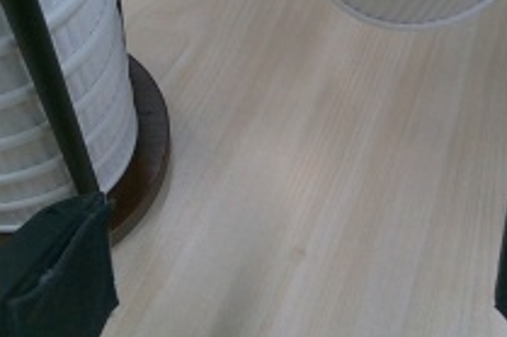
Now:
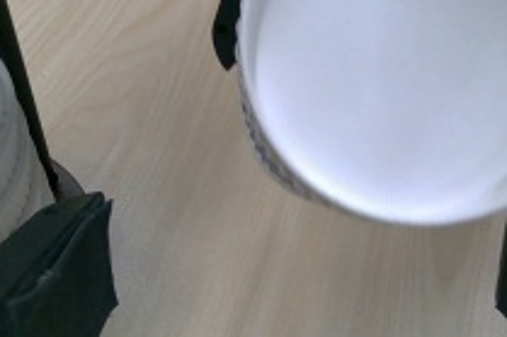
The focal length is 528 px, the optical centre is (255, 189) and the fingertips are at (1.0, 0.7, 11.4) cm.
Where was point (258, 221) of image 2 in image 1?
[334, 124]
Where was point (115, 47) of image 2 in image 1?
out of view
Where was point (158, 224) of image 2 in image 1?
[229, 124]
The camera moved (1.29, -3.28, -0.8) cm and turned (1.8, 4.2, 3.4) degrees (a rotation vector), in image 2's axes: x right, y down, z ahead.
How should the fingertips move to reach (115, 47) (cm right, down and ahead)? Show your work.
In image 1: out of view, so can't triangulate
Estimated depth: about 27.3 cm
Right of the camera = (x - centre x) * depth / focal length = (115 - 255) * 27.3 / 528 = -7.2 cm
Down from the camera = (y - centre y) * depth / focal length = (47 - 189) * 27.3 / 528 = -7.3 cm
Offset = (right, down, depth) - fingertips = (-7.2, -7.3, 27.3) - (1.0, 0.7, 11.4) = (-8.2, -8.0, 15.9) cm
Would the fingertips close on that exact spot? no
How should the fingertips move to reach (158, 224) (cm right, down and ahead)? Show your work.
In image 1: (229, 124)
Lens distortion: small
Corrected for the turn = (229, 124) rotated by (-1.8, -4.2, -3.4) degrees = (187, 143)
Shift in y = 143 - 224 = -81 px
Pixels from centre = 143 - 189 = -46 px
Depth = (focal length * move down - pixels from centre * move ahead) / shift = (528 * (-3.28) - (-46) * (-0.8)) / (-81) = (-1731.84 - 36.8) / (-81) = -1768.64 / (-81) = 21.8 cm
Right of the camera = (x - centre x) * depth / focal length = (158 - 255) * 21.8 / 528 = -4.0 cm
Down from the camera = (y - centre y) * depth / focal length = (224 - 189) * 21.8 / 528 = 1.4 cm
Offset = (right, down, depth) - fingertips = (-4.0, 1.4, 21.8) - (1.0, 0.7, 11.4) = (-5.0, 0.7, 10.4) cm
Would the fingertips close on that exact spot? no
